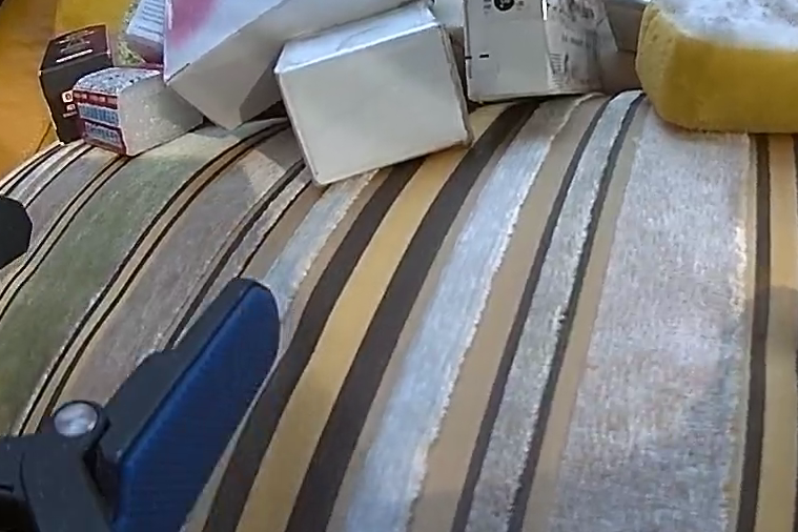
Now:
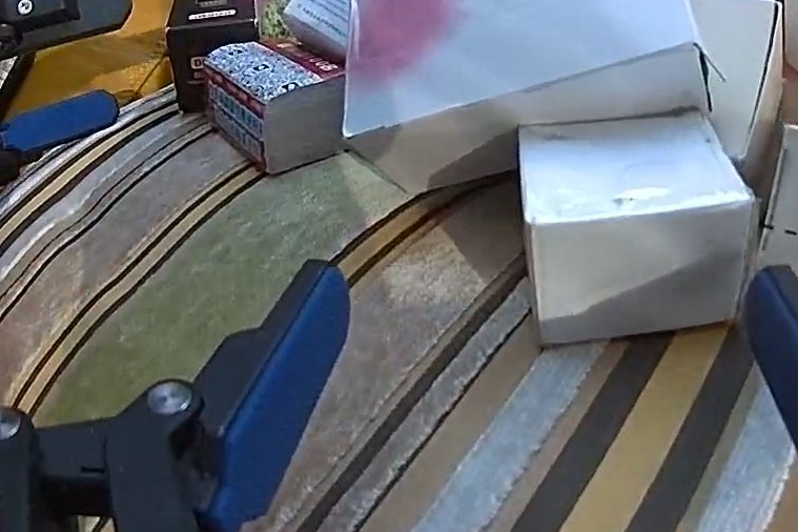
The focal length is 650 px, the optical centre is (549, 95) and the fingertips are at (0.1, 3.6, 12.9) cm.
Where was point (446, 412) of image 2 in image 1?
[252, 253]
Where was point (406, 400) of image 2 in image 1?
[225, 254]
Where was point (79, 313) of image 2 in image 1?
out of view
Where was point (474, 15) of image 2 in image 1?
out of view
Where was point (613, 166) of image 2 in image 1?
[343, 37]
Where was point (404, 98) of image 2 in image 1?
[201, 42]
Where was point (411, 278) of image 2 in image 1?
[231, 183]
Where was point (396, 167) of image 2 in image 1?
[211, 103]
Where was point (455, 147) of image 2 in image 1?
[249, 73]
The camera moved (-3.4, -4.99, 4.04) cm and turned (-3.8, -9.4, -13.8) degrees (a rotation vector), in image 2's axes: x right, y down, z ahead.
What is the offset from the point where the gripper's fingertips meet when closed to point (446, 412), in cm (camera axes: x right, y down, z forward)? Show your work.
In image 1: (252, 253)
Lens distortion: too large to triangulate
Estimated depth: about 11.6 cm
Right of the camera: about -2.0 cm
Down from the camera: about 6.3 cm
From the fingertips = (right, down, depth) - fingertips = (-2.0, 6.3, 11.6) - (0.1, 3.6, 12.9) = (-2.1, 2.7, -1.3) cm
Between the fingers? no
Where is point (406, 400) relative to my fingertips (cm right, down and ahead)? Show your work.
In image 1: (225, 254)
Lens distortion: too large to triangulate
Estimated depth: about 11.9 cm
Right of the camera: about -2.9 cm
Down from the camera: about 6.2 cm
From the fingertips = (right, down, depth) - fingertips = (-2.9, 6.2, 11.9) - (0.1, 3.6, 12.9) = (-3.0, 2.6, -1.0) cm
Between the fingers? no
